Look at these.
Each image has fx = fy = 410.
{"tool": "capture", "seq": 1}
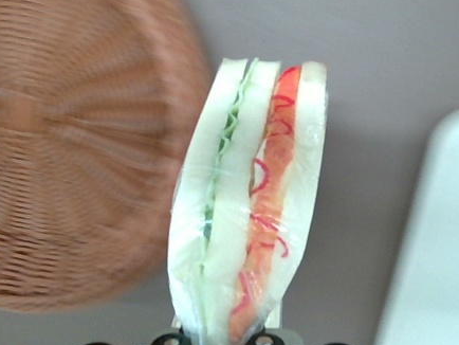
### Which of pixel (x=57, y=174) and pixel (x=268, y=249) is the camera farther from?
pixel (x=57, y=174)

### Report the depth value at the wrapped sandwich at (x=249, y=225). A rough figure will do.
5 inches

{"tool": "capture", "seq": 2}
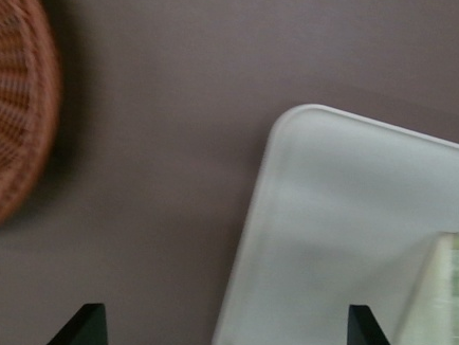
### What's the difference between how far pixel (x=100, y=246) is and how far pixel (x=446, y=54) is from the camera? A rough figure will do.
4 inches

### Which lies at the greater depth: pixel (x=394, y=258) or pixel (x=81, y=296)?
pixel (x=81, y=296)

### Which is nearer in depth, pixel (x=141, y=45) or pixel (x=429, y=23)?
pixel (x=429, y=23)

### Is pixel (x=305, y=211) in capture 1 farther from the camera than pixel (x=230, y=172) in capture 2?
no

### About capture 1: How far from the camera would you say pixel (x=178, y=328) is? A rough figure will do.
5 inches

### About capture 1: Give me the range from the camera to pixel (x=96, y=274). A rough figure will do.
12 inches

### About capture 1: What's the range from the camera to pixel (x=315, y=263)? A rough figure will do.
13 inches

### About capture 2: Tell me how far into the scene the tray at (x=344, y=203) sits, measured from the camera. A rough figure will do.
13 inches

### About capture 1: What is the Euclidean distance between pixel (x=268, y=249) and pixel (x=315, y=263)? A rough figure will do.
9 inches

